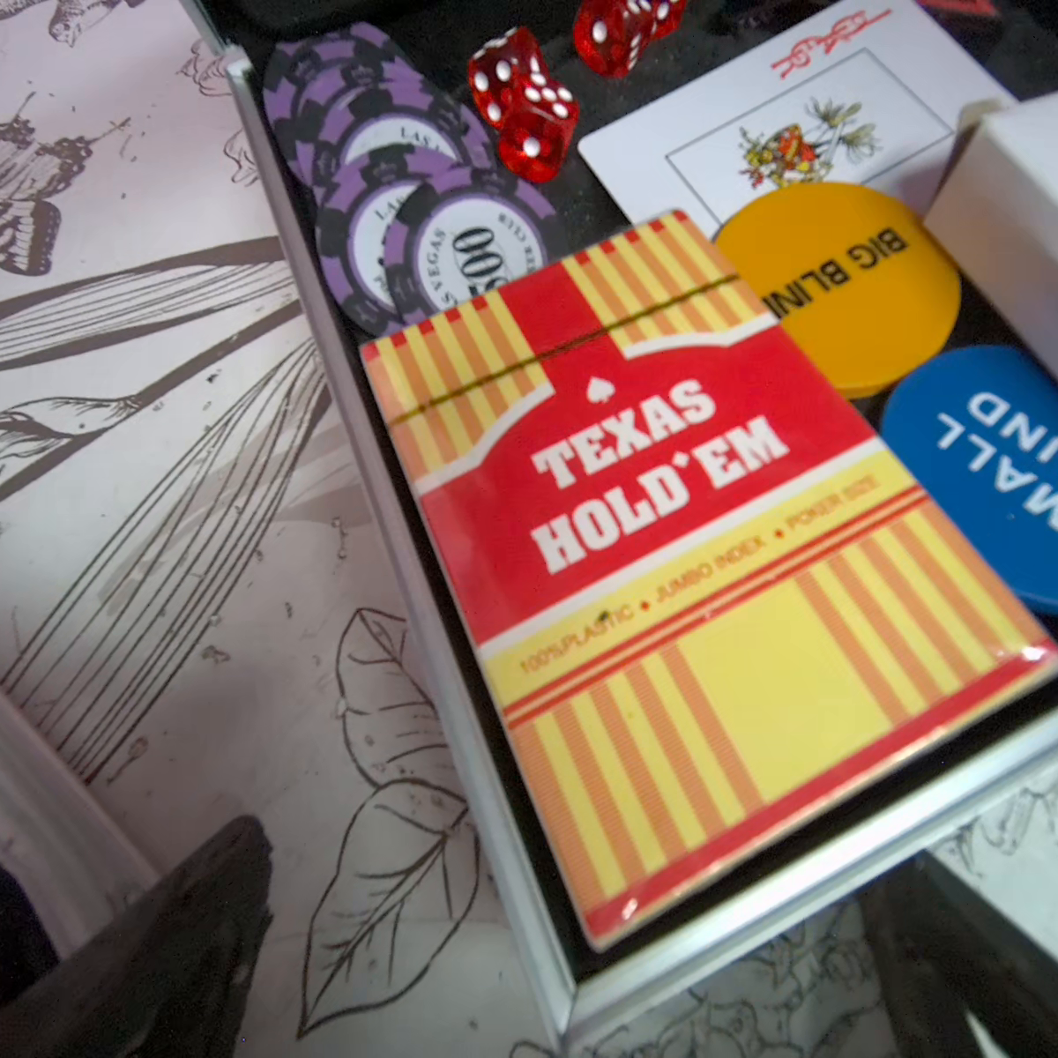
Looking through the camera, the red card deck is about 8.0 cm away.
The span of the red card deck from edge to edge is 6.4 cm.
